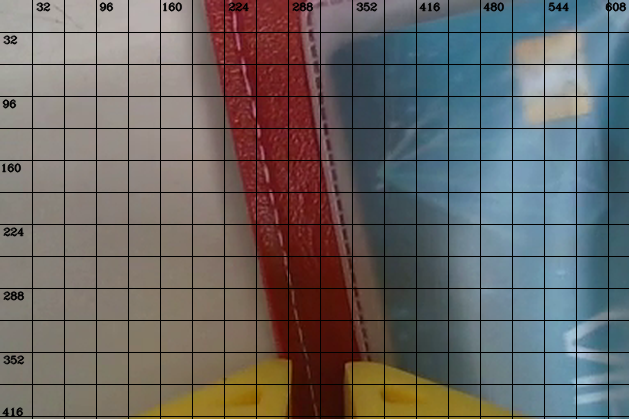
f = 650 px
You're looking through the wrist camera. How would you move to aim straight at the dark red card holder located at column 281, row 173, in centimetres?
Translate 0.6 centimetres left and 3.1 centimetres up.
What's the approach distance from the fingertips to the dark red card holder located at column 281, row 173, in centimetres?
Still 0.9 centimetres.
